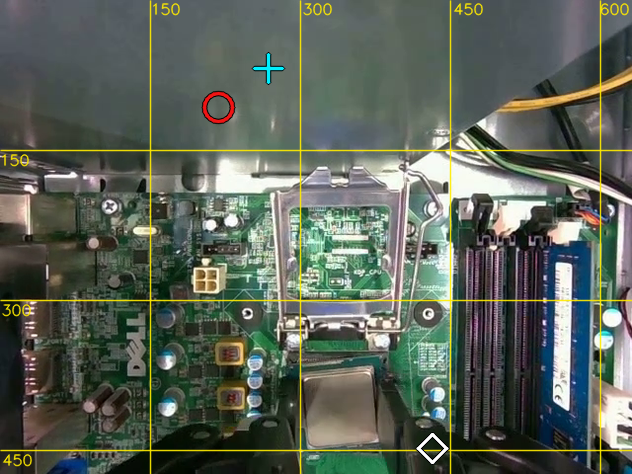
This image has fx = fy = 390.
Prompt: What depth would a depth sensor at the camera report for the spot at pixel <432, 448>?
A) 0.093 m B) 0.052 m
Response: A

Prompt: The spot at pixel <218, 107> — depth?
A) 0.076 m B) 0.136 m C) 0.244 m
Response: A

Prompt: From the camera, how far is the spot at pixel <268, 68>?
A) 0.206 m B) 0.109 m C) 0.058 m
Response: C

